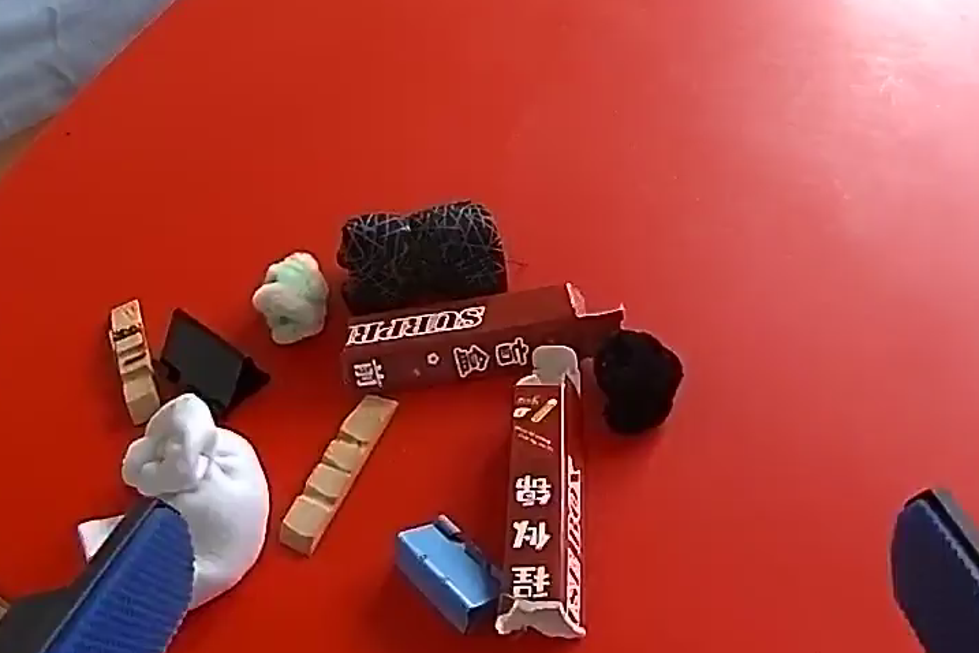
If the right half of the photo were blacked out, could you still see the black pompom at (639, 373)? no
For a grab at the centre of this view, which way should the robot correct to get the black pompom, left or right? right
